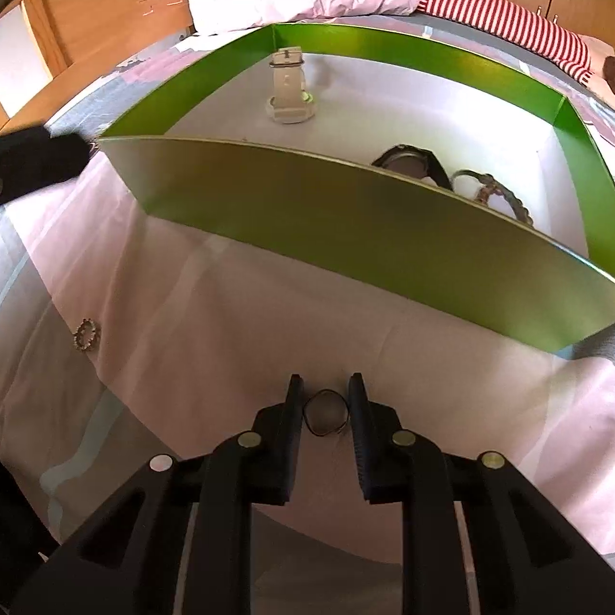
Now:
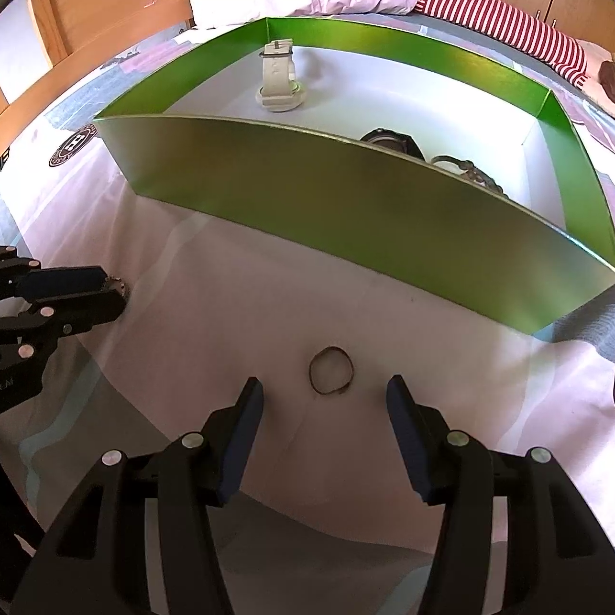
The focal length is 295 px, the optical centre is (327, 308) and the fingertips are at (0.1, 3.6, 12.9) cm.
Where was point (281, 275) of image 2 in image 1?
[308, 305]
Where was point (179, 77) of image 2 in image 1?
[187, 88]
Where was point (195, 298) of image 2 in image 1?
[218, 332]
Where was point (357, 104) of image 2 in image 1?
[371, 114]
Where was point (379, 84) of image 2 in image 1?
[391, 91]
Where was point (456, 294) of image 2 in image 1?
[482, 318]
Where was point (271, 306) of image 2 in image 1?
[299, 338]
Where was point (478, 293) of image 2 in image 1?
[501, 316]
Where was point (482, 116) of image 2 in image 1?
[496, 123]
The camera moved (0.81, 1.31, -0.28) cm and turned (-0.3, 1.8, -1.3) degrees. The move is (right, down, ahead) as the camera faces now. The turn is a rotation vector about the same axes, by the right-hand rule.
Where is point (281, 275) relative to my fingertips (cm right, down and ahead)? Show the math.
In image 1: (308, 305)
Lens distortion: small
Corrected for the turn = (308, 305) rotated by (0.3, -1.8, 1.3) degrees = (299, 303)
Disparity in y = 303 - 275 = 28 px
Pixels from centre = 303 - 308 = -5 px
Depth = (focal length × move down - pixels from centre × move ahead) / disparity = (295 × 1.31 - (-5) × (-0.28)) / 28 = (386.45 - 1.4) / 28 = 385.05 / 28 = 13.8 cm
Right of the camera = (x - centre x) × depth / focal length = (281 - 327) × 13.8 / 295 = -2.2 cm
Down from the camera = (y - centre y) × depth / focal length = (275 - 308) × 13.8 / 295 = -1.5 cm
From the fingertips = (right, down, depth) - fingertips = (-2.2, -1.5, 13.8) - (0.1, 3.6, 12.9) = (-2.3, -5.1, 0.9) cm
Would the fingertips close on that exact spot? no
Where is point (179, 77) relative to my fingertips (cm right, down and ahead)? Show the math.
In image 1: (187, 88)
Lens distortion: too large to triangulate
Estimated depth ≈ 14.3 cm
Right of the camera ≈ -10.7 cm
Down from the camera ≈ -16.6 cm
From the fingertips = (right, down, depth) - fingertips = (-10.7, -16.6, 14.3) - (0.1, 3.6, 12.9) = (-10.8, -20.2, 1.4) cm
Would the fingertips close on that exact spot? no
